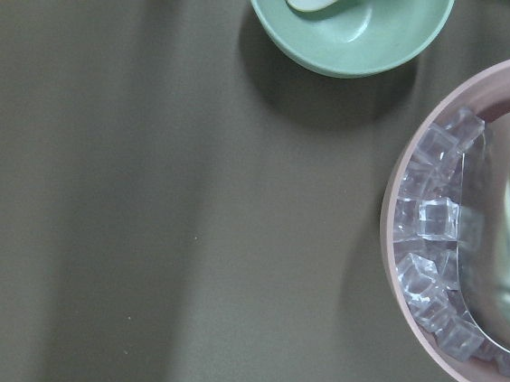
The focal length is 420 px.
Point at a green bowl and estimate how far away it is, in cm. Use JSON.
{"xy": [354, 38], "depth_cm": 31.8}
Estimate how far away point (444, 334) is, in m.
0.258
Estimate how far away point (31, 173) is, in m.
0.302
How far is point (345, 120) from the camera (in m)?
0.323
